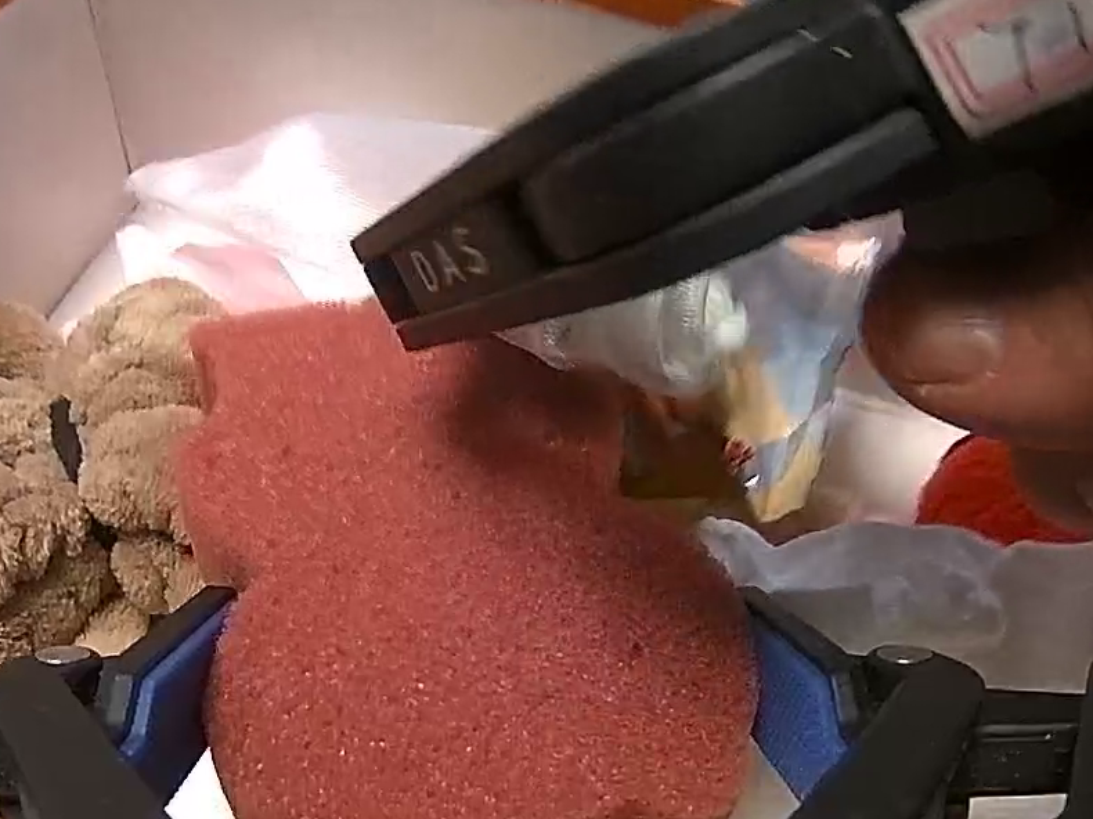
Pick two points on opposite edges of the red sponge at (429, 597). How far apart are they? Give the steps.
Real size ≈ 6.9 cm
Opposite edges: (234, 605), (733, 587)
Size in pixels = √((733 − 234)² + (605 − 587)²) = 499 px
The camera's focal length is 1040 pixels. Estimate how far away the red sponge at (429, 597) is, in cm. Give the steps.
Distance = focal length × real size ÷ size in pixels = 1040 × 6.9 ÷ 499 = 14.4 cm
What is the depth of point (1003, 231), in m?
0.095
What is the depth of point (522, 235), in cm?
10.2
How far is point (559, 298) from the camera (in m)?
0.101
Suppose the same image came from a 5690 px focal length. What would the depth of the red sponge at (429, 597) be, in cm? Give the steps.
Distance = focal length × real size ÷ size in pixels = 5690 × 6.9 ÷ 499 = 78.7 cm
